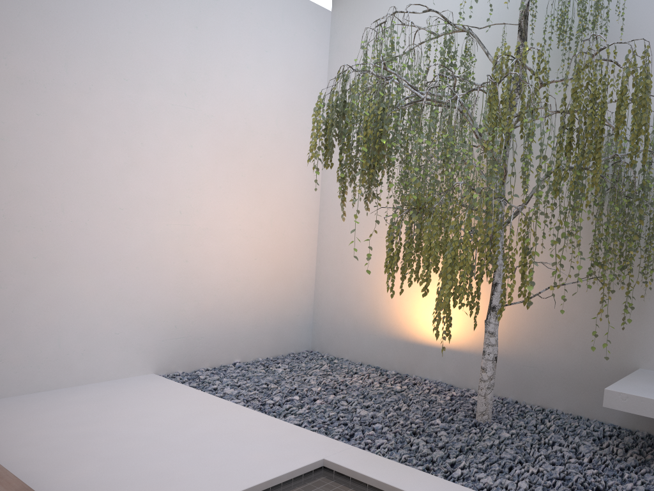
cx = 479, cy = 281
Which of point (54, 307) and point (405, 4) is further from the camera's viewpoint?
point (405, 4)

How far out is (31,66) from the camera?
10.6ft

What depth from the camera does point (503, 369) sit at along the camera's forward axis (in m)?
4.11

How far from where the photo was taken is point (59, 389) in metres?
3.55

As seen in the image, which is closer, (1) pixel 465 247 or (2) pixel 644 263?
(1) pixel 465 247

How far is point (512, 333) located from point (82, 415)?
8.98ft

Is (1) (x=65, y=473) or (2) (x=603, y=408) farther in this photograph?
(2) (x=603, y=408)

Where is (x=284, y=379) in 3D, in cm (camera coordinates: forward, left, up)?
(425, 152, -77)

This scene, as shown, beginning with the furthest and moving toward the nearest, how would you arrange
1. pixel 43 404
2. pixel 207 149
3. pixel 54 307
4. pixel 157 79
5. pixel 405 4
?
pixel 405 4
pixel 207 149
pixel 157 79
pixel 54 307
pixel 43 404

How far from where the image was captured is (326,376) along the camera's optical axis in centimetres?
432

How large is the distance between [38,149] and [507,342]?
331 cm

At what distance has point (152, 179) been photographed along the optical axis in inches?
153

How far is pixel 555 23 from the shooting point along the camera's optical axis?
3.82 metres

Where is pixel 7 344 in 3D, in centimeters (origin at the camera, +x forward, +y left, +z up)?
(329, 288, -38)

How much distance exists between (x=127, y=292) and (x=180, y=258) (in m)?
0.44

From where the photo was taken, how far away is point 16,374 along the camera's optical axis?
11.0 ft

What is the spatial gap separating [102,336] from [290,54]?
273 cm

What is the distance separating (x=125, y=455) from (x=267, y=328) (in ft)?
7.46

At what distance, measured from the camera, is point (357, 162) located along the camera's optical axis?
3.00 metres

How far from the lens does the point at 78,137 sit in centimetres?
348

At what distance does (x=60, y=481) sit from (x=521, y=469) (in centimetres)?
211

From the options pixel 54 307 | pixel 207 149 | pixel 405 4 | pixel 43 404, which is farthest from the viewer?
pixel 405 4

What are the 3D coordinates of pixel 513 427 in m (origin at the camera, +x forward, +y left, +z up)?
(3.51, -0.25, -0.95)
